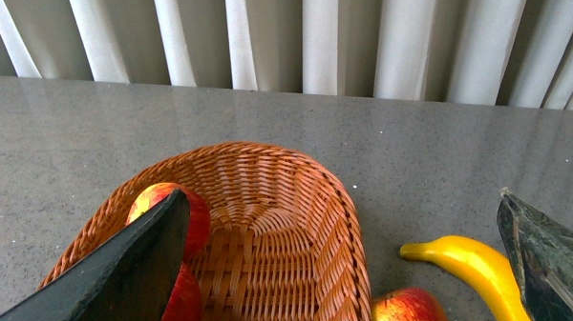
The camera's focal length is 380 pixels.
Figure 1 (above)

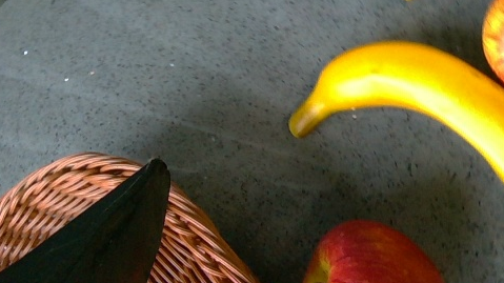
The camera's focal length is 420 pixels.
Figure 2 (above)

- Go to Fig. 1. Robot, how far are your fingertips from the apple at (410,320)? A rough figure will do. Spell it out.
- Twenty centimetres.
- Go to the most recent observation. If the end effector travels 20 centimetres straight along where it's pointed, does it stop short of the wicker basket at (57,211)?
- Nope.
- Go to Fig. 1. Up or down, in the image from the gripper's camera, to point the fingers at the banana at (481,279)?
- Down.
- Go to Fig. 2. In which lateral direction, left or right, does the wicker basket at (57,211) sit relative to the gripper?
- Left.
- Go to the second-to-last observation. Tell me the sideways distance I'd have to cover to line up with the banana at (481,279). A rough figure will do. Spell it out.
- Fifteen centimetres to the right.
